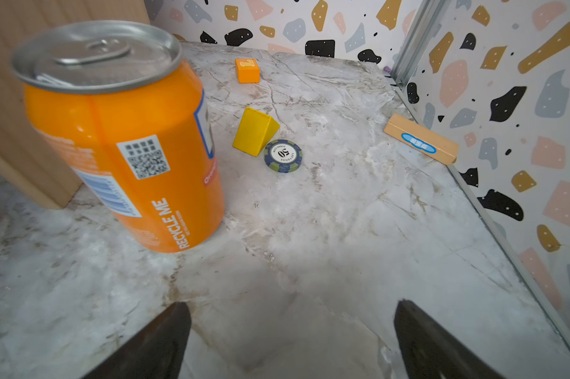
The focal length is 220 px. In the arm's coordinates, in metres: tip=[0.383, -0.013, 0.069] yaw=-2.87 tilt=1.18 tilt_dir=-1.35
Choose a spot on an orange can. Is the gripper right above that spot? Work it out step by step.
Orange can: at (116, 106)
Spot straight below the gripper: (283, 336)
Gap right in the image ≈ -0.072 m
Gap up in the image ≈ 0.045 m
Image right, in the arm's axes = (cos(yaw), sin(yaw)) = (cos(-2.87), sin(-2.87)) = (-0.963, -0.268)
Image up, in the arm's axes = (-sin(yaw), cos(yaw)) = (0.268, -0.963)
Move = gap right · image right + gap up · image up = -0.072 · (-0.963, -0.268) + 0.045 · (0.268, -0.963) = (0.081, -0.024) m
Goal = tip + move = (0.383, -0.013) + (0.081, -0.024) = (0.464, -0.037) m
Distance to move = √(0.081² + (-0.024)²) = 0.084 m
Lined up (within 0.02 m)? 0.084 ≥ 0.02, so no
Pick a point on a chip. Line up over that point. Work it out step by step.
Chip: at (284, 152)
Spot straight below the gripper: (283, 336)
Gap right in the image ≈ -0.007 m
Gap up in the image ≈ 0.149 m
Image right, in the arm's axes = (cos(yaw), sin(yaw)) = (cos(-2.87), sin(-2.87)) = (-0.963, -0.268)
Image up, in the arm's axes = (-sin(yaw), cos(yaw)) = (0.268, -0.963)
Move = gap right · image right + gap up · image up = -0.007 · (-0.963, -0.268) + 0.149 · (0.268, -0.963) = (0.047, -0.142) m
Goal = tip + move = (0.383, -0.013) + (0.047, -0.142) = (0.430, -0.155) m
Distance to move = √(0.047² + (-0.142)²) = 0.150 m
Already lined up (within 0.02 m)? 0.150 ≥ 0.02, so no
